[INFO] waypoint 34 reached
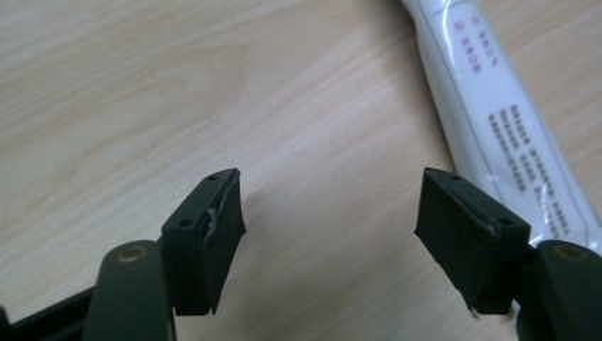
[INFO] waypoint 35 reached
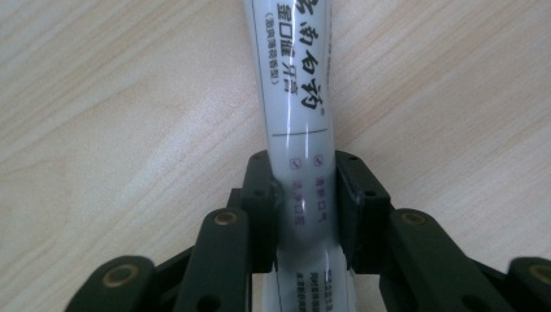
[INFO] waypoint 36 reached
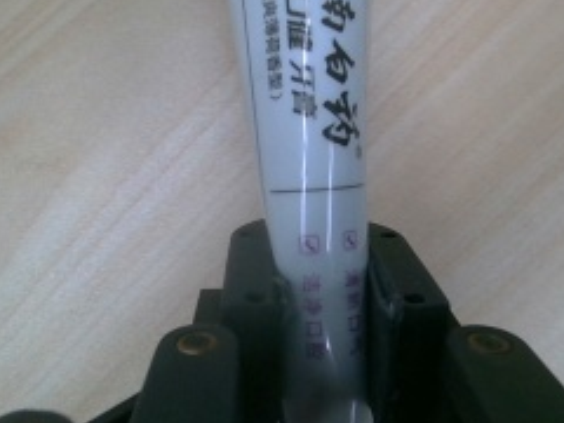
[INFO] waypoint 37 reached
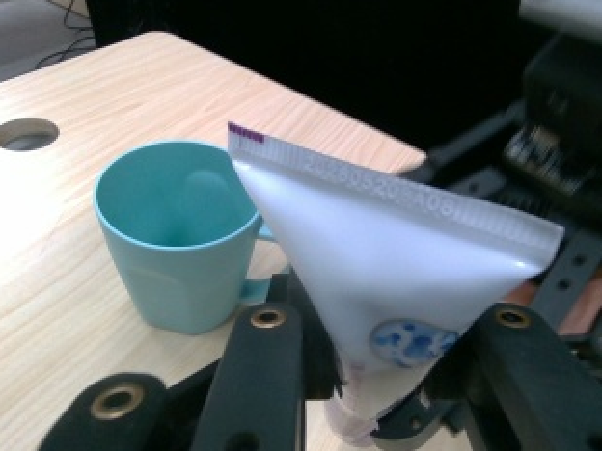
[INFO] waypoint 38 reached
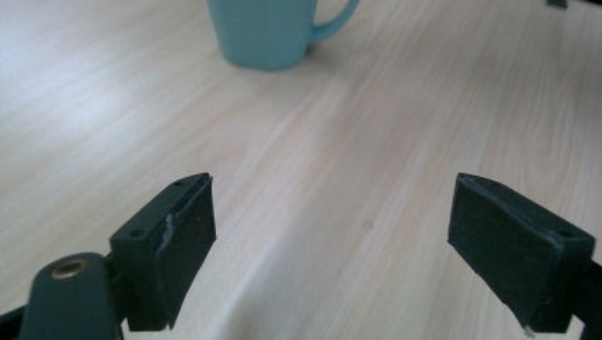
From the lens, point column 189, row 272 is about 2.9 inches away.
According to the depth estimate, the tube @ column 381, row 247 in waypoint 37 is 2.5 inches from the camera.
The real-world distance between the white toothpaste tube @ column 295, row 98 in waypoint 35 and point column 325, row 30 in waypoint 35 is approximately 0.8 inches.
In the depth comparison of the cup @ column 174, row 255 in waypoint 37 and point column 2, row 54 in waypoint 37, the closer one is the cup @ column 174, row 255 in waypoint 37.
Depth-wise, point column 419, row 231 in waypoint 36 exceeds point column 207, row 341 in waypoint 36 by 2.5 inches.
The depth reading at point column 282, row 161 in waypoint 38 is 7.2 inches.
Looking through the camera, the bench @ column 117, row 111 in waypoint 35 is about 4.4 inches away.
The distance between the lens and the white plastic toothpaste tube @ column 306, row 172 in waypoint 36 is 3.1 inches.
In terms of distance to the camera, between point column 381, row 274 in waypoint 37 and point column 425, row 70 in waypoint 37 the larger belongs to point column 425, row 70 in waypoint 37.
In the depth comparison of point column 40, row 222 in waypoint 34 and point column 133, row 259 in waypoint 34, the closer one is point column 133, row 259 in waypoint 34.
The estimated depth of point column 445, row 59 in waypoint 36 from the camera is 5.4 inches.
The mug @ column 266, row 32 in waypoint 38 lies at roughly 7.9 inches from the camera.
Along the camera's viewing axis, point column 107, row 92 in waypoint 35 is 4.3 inches out.
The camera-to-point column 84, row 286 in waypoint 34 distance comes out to 4.4 inches.
